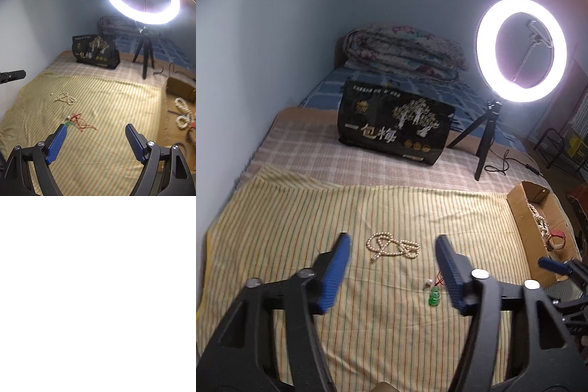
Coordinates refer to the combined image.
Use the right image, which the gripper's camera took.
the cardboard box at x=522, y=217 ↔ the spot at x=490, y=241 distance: 4.3 inches.
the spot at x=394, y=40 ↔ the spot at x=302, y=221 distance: 39.1 inches.
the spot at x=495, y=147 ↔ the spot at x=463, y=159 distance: 8.8 inches.
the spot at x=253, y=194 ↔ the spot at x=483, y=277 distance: 13.3 inches.
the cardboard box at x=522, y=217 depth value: 13.2 inches.
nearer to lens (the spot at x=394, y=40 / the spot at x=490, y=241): The spot at x=490, y=241.
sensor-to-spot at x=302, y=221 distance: 10.2 inches.
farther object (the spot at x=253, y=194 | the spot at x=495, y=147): The spot at x=495, y=147.
